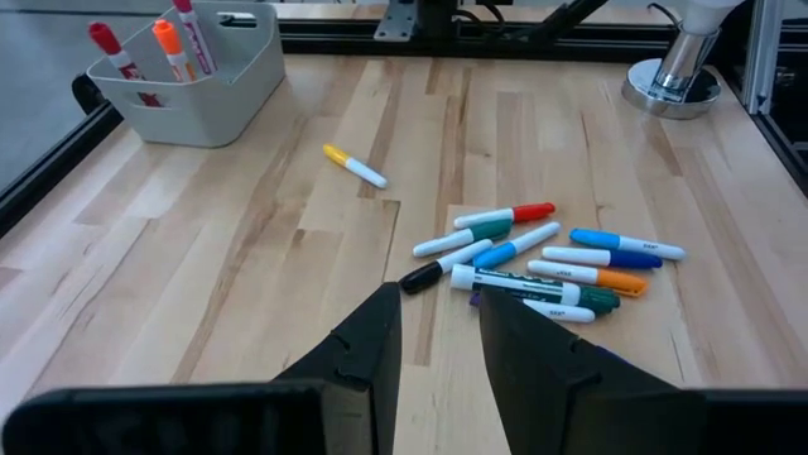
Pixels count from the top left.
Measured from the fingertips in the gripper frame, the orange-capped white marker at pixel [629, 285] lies 154 mm right, 86 mm down and 175 mm forward.
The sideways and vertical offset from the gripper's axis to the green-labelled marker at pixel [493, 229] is 60 mm right and 60 mm down.
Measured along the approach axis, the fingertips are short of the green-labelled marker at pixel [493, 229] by 227 mm.
